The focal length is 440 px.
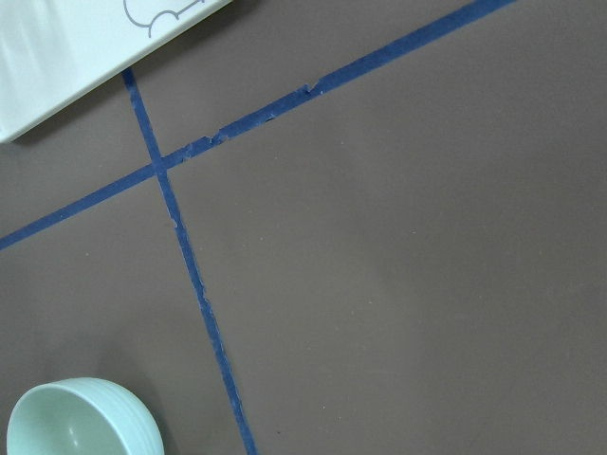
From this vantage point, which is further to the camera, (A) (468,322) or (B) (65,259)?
(B) (65,259)

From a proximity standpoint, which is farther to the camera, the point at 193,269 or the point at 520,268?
the point at 193,269

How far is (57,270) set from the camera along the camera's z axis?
384 mm

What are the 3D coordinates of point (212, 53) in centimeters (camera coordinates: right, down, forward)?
(-6.3, -11.9, 30.3)

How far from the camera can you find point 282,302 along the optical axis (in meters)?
0.303

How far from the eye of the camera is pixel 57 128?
36.6cm

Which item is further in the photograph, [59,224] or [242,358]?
[59,224]

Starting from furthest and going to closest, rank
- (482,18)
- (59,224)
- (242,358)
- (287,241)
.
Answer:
1. (59,224)
2. (242,358)
3. (287,241)
4. (482,18)

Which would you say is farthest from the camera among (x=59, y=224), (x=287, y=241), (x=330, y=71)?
(x=59, y=224)

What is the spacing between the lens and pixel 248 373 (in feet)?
1.046

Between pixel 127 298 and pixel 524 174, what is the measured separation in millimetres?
301

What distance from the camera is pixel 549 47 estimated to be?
0.228 m

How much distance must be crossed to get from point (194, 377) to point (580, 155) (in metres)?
0.296

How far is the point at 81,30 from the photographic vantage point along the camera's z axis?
342 millimetres

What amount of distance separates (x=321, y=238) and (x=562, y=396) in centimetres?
16.4

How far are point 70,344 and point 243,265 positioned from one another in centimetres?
19.5

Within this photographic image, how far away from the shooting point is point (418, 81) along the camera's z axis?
10.00 inches

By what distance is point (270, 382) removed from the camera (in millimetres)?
313

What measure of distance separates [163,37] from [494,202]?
247 mm

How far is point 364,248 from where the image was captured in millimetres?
276

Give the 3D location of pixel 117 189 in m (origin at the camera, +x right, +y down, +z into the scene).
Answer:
(-0.149, -0.029, 0.348)

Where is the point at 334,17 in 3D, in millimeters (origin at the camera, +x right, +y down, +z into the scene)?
(18, -128, 268)

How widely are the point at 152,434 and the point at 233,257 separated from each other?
14.7 cm
